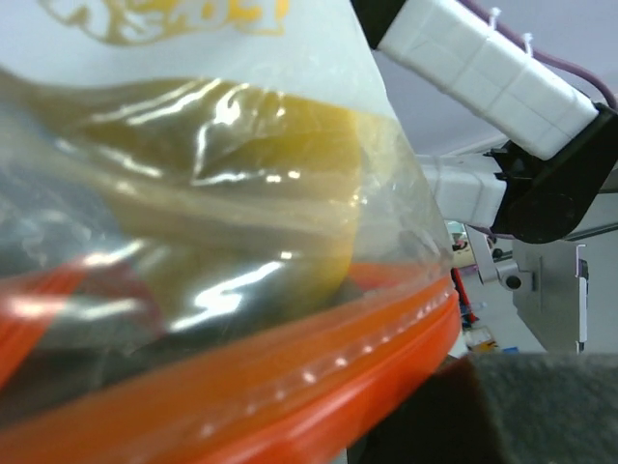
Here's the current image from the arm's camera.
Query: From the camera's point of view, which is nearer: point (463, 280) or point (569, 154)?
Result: point (569, 154)
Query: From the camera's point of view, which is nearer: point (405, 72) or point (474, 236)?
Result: point (405, 72)
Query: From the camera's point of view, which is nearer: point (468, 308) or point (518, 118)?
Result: point (518, 118)
